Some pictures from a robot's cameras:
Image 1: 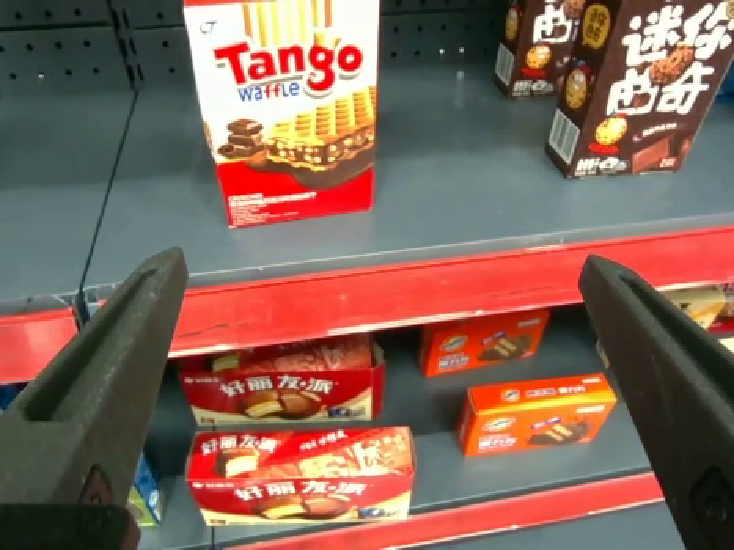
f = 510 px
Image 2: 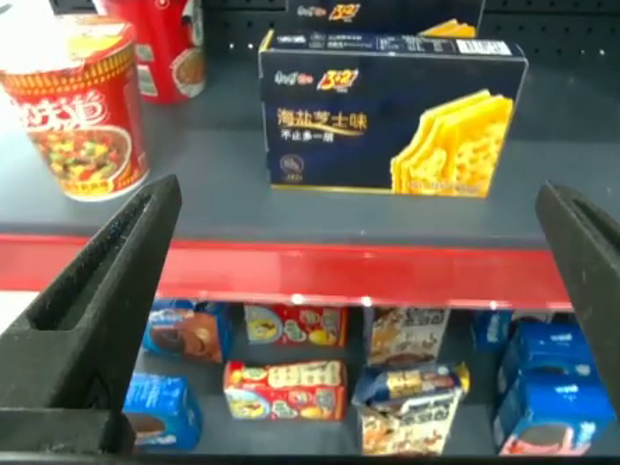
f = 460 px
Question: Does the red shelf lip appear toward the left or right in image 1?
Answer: left

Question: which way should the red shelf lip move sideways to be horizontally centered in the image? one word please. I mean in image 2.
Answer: left

